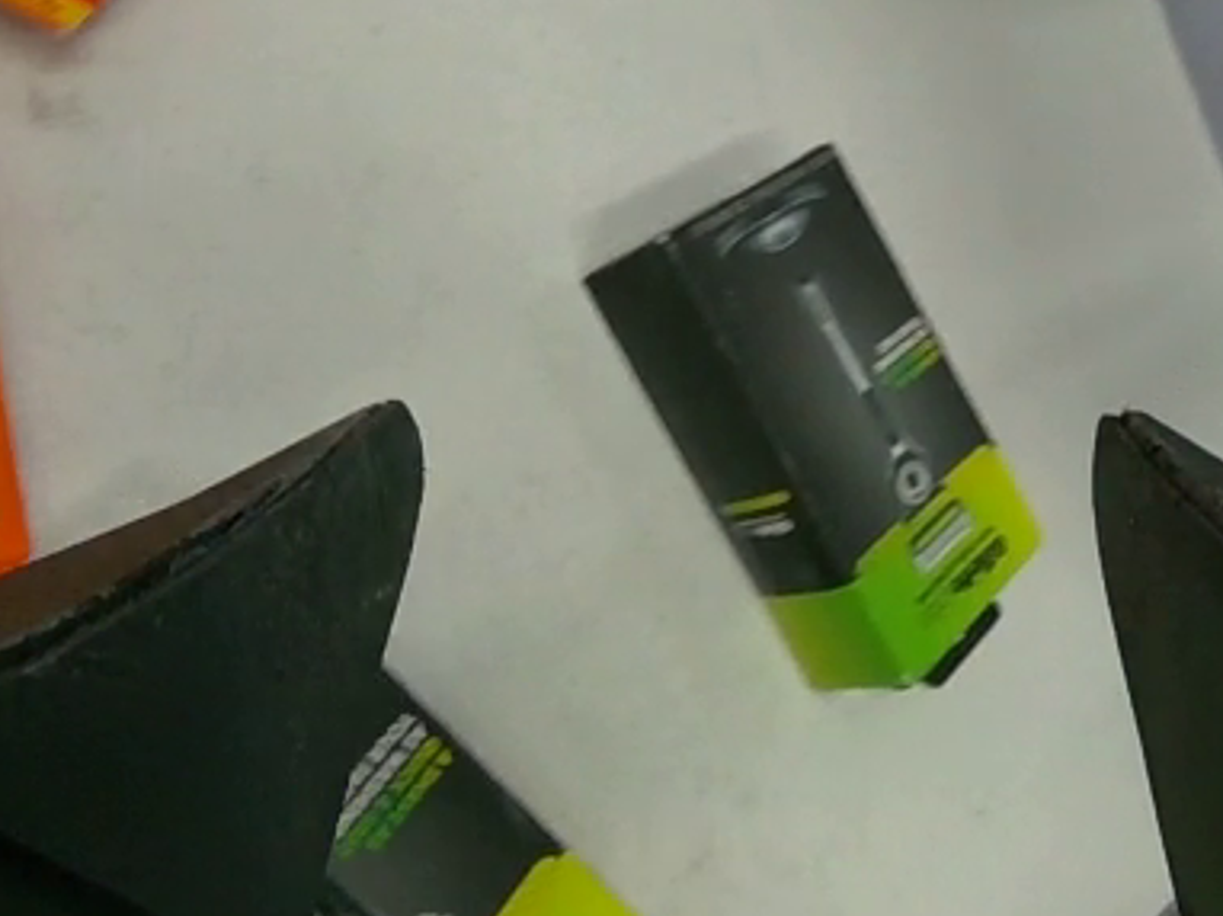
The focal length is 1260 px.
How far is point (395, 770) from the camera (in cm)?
32.4
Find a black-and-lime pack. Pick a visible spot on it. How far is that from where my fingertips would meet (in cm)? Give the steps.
Where the fingertips would meet: at (761, 431), depth ≈ 14.9 cm
Black-and-lime pack: at (769, 328), depth ≈ 44.1 cm
Forward = object depth - fingertip depth = 44.1 - 14.9 = 29.2 cm
Right of the fingertips ≈ -0.7 cm
Down from the fingertips ≈ -0.2 cm
Distance = sqrt(forward^2 + right^2 + down^2) = sqrt(29.2^2 + (-0.7)^2 + (-0.2)^2) = 29.2 cm
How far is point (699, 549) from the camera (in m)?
0.46
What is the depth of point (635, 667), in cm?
43.5
